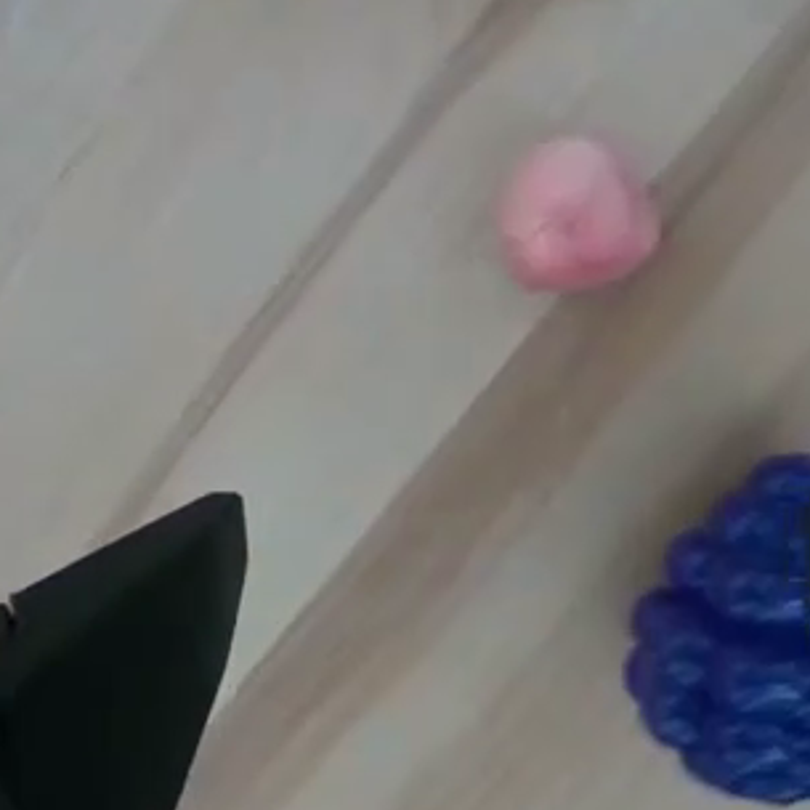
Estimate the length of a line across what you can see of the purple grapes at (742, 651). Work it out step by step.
Physical size ≈ 5.3 cm
Endpoints: (718, 503), (767, 802)
Apparent size = √((767 − 718)² + (802 − 503)²) = 303 px
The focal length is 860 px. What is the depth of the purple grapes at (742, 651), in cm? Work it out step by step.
Depth = focal length × physical size ÷ apparent size = 860 × 5.3 ÷ 303 = 15.0 cm
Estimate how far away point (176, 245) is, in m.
0.176
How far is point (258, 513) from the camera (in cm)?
18.9
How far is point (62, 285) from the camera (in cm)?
17.9
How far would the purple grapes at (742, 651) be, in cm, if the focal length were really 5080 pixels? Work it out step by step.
Depth = focal length × physical size ÷ apparent size = 5080 × 5.3 ÷ 303 = 88.9 cm
